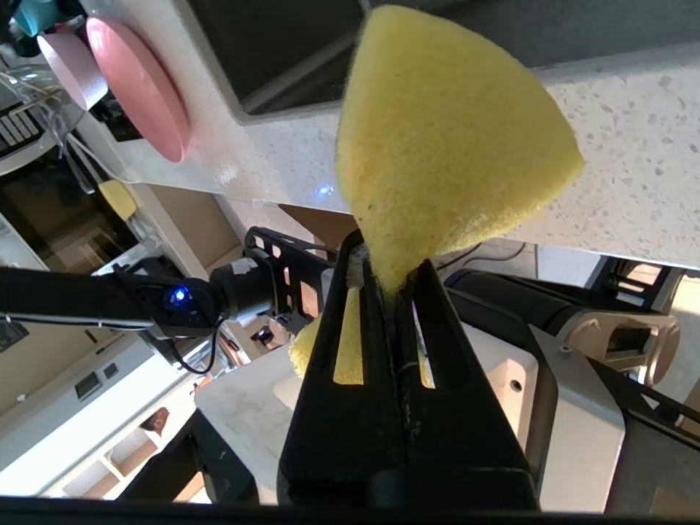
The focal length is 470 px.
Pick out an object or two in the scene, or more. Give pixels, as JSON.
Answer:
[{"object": "yellow sponge", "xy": [444, 138]}]

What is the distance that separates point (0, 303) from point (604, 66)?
65.2 cm

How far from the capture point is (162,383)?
3.485 metres

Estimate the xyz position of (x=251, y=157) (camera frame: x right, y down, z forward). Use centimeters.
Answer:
(-11.7, -12.3, 54.7)

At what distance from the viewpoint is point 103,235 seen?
4.785ft

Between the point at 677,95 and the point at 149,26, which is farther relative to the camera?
the point at 149,26

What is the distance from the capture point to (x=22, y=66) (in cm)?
99.2

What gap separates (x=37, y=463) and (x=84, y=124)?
286.7 cm

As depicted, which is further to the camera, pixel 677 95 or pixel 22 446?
pixel 22 446

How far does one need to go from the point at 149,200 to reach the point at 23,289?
0.792m

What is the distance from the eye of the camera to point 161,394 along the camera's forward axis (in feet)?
11.421

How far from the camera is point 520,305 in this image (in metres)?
0.533

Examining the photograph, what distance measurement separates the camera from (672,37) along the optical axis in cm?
20.3

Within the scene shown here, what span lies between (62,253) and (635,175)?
153.5cm

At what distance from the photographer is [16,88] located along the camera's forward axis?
3.426 ft

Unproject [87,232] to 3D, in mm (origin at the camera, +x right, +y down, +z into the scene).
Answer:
(-816, -94, 1423)

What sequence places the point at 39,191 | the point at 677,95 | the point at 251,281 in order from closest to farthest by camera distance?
the point at 677,95 < the point at 251,281 < the point at 39,191

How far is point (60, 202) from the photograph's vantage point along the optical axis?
135.8 centimetres
